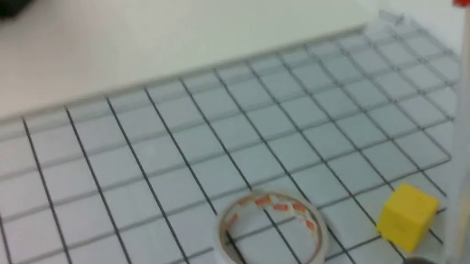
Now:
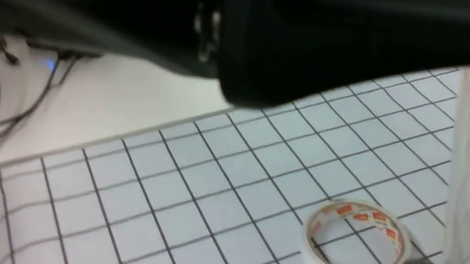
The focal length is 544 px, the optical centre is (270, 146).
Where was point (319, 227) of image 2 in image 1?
[235, 220]
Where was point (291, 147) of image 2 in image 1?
[214, 129]
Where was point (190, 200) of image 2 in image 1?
[95, 191]
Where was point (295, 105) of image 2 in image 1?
[221, 80]
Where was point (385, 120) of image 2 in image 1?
[317, 98]
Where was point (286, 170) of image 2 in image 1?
[206, 155]
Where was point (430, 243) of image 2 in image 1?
[351, 235]
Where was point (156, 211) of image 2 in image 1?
[56, 205]
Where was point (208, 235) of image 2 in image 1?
[112, 232]
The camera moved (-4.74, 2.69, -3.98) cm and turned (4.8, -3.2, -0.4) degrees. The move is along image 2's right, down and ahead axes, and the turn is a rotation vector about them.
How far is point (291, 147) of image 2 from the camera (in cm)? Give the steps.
Match in image 1: (214, 129)
Lens distortion: small
Corrected for the turn = (214, 129) rotated by (-4.8, 3.2, 0.4) degrees = (245, 174)
Shift in x = 245 - 291 = -46 px
Pixels from centre = 245 - 270 = -25 px
Depth = (focal length · move right - pixels from centre · move ahead) / shift = (544 · (-4.74) - (-25) · (-3.98)) / (-46) = (-2578.56 - 99.5) / (-46) = -2678.06 / (-46) = 58.2 cm
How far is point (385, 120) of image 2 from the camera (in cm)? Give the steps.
Match in image 1: (317, 98)
Lens distortion: small
Corrected for the turn = (317, 98) rotated by (-4.8, 3.2, 0.4) degrees = (348, 144)
Shift in x = 348 - 385 = -37 px
Pixels from centre = 348 - 270 = 78 px
Depth = (focal length · move right - pixels from centre · move ahead) / shift = (544 · (-4.74) - 78 · (-3.98)) / (-37) = (-2578.56 - (-310.44)) / (-37) = -2268.12 / (-37) = 61.3 cm
